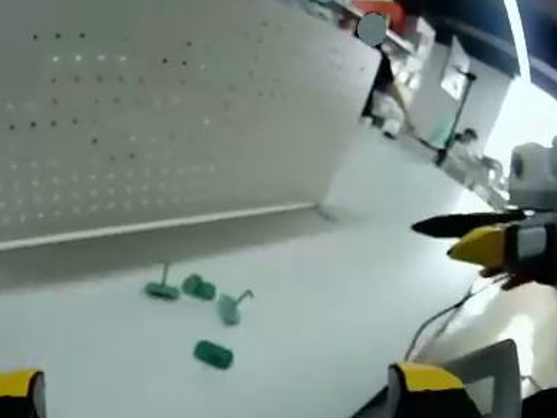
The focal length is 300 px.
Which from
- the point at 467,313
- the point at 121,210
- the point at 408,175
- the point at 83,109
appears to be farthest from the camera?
the point at 408,175

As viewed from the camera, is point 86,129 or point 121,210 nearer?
point 86,129

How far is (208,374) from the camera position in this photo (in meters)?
0.284

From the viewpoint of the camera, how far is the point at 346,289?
48.6 centimetres

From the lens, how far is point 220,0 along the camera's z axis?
1.005 feet

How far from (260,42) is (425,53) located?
5.213 meters

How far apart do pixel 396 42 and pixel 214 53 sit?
4.515m

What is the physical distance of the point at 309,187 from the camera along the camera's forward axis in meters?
0.649

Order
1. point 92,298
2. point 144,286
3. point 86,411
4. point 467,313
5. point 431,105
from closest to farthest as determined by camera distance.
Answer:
point 86,411 < point 92,298 < point 144,286 < point 467,313 < point 431,105

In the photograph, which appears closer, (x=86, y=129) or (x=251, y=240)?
(x=86, y=129)

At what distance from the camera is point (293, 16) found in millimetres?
381

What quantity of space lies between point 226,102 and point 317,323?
1.081ft

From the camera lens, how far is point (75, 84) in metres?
0.258

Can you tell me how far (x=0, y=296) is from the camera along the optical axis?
0.779ft

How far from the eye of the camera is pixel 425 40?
411.1 centimetres

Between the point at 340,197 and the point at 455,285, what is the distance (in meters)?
0.375

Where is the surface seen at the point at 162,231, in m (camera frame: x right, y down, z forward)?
(-0.179, 0.035, 0.449)

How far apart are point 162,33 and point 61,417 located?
0.417 m

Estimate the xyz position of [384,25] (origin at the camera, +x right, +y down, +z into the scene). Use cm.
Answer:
(148.7, -234.6, 328.2)

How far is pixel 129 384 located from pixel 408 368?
265 millimetres

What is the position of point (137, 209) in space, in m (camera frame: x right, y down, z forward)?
(-0.204, -0.002, 0.409)

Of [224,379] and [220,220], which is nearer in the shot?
[224,379]

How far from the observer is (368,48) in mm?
516
